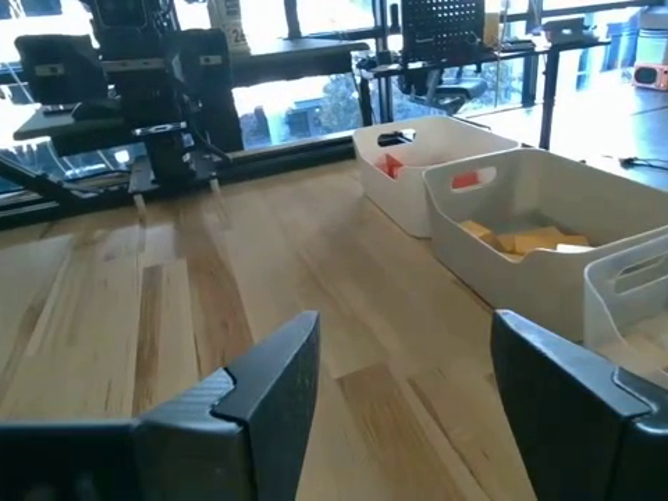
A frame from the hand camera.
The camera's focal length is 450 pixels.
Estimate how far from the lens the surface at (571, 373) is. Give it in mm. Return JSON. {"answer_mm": 70}
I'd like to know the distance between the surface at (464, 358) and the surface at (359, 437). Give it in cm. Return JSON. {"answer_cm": 9.7}
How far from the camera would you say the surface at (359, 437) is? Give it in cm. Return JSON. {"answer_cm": 26.8}
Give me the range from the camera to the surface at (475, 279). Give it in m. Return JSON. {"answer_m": 0.376}
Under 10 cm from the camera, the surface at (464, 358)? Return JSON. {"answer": false}
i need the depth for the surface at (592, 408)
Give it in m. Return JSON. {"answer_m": 0.064}
